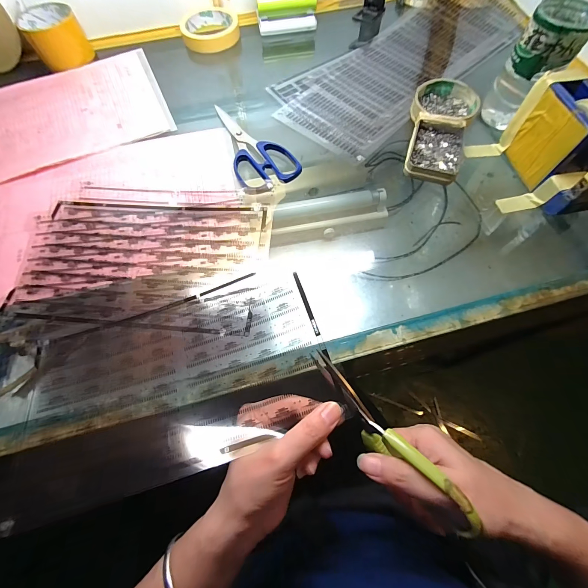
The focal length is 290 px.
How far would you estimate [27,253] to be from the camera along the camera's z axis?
1.087 ft

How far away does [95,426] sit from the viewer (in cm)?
26.1

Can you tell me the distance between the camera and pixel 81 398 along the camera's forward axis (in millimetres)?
257

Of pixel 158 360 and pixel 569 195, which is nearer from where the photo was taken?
pixel 158 360

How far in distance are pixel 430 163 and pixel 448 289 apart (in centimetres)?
22.4

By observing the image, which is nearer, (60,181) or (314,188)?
(60,181)

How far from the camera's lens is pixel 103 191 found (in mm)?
368

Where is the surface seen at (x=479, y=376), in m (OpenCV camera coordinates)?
(0.647, 0.288, 1.022)

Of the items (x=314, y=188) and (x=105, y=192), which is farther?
(x=314, y=188)

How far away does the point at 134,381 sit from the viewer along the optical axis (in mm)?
264

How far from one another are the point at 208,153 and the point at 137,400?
310 mm

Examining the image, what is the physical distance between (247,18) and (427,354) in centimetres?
109.0

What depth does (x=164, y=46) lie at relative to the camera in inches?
21.92

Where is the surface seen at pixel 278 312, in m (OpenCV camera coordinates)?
(-0.014, 0.018, 0.276)

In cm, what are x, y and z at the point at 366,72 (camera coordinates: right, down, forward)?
(11.3, -34.4, 45.7)

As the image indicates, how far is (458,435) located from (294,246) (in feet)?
3.04

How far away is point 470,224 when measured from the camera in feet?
1.77

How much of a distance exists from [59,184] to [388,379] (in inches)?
39.83

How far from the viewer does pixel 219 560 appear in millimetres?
206

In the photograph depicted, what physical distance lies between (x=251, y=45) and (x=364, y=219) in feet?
1.42

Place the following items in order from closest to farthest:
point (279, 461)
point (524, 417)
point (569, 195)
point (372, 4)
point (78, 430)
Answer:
point (279, 461) < point (78, 430) < point (569, 195) < point (372, 4) < point (524, 417)

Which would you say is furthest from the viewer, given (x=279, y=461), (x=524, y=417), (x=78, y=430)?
(x=524, y=417)

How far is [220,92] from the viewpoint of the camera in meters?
0.64
